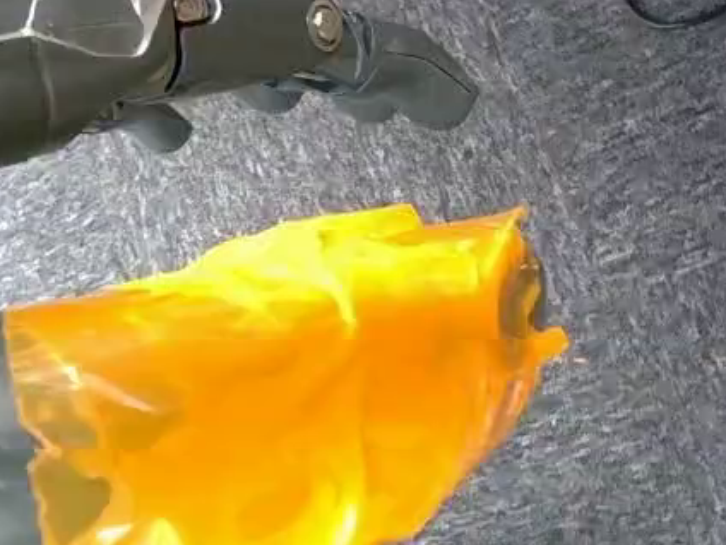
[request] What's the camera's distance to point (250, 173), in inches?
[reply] 31.2 inches
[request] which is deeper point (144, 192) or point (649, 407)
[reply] Point (144, 192)
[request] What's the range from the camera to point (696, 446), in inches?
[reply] 23.0 inches
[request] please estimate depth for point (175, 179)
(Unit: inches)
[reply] 32.7 inches
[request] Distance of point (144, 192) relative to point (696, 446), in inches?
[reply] 24.3 inches
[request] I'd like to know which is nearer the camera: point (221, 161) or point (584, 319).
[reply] Point (584, 319)
